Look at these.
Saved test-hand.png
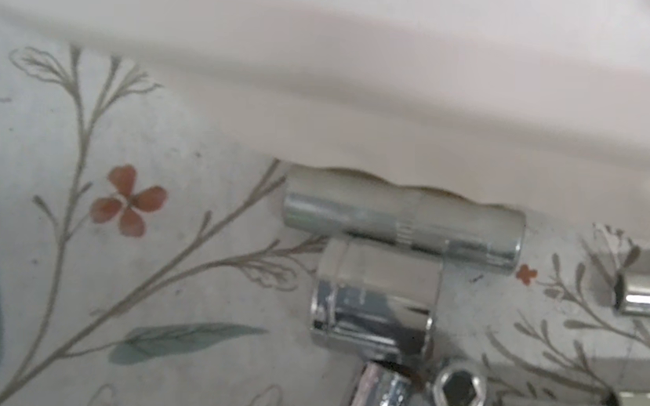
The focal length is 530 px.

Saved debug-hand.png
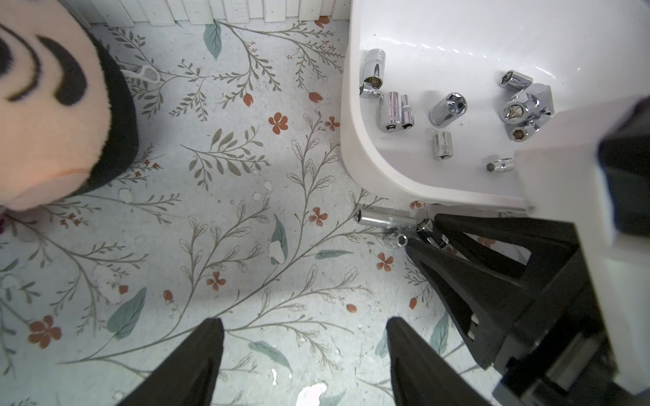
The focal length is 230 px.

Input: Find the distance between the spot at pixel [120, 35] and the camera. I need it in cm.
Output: As far as I can tell, the spot at pixel [120, 35] is 18.3 centimetres from the camera.
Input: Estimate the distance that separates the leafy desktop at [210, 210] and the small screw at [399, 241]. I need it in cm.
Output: A straight line from the leafy desktop at [210, 210] to the small screw at [399, 241] would be 14.5 centimetres long.
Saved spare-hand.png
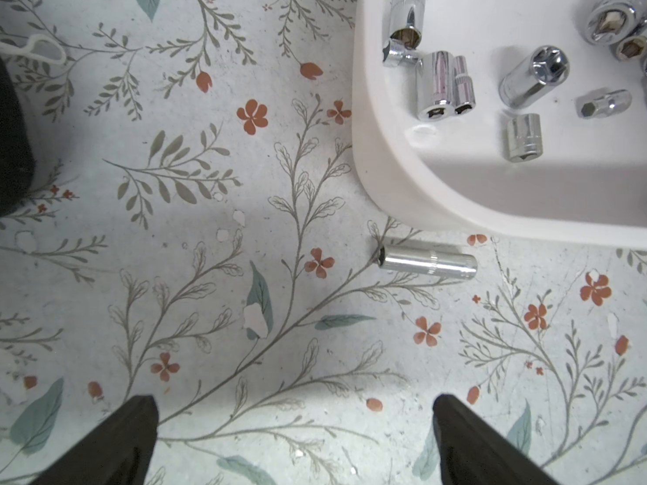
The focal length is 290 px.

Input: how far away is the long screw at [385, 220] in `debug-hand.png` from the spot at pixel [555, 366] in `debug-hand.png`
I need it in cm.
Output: The spot at pixel [555, 366] in `debug-hand.png` and the long screw at [385, 220] in `debug-hand.png` sit about 10.7 centimetres from each other.
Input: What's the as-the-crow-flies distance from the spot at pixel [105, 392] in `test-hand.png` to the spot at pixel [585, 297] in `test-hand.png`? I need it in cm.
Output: A straight line from the spot at pixel [105, 392] in `test-hand.png` to the spot at pixel [585, 297] in `test-hand.png` would be 9.5 centimetres long.
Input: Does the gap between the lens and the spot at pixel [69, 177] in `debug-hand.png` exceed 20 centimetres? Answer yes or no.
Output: No.
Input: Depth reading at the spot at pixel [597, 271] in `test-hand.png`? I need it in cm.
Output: The camera's distance to the spot at pixel [597, 271] in `test-hand.png` comes out to 9.5 centimetres.
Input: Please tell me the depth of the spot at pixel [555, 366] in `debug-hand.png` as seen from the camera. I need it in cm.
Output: The photo places the spot at pixel [555, 366] in `debug-hand.png` at a depth of 9.7 centimetres.
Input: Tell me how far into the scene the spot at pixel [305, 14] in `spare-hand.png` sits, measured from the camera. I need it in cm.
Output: The depth of the spot at pixel [305, 14] in `spare-hand.png` is 15.9 centimetres.
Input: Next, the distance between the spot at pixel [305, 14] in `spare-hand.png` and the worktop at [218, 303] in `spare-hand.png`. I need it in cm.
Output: The spot at pixel [305, 14] in `spare-hand.png` and the worktop at [218, 303] in `spare-hand.png` are 15.0 centimetres apart.
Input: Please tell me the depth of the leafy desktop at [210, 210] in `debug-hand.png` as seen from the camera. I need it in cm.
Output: The range from the camera to the leafy desktop at [210, 210] in `debug-hand.png` is 17.0 centimetres.
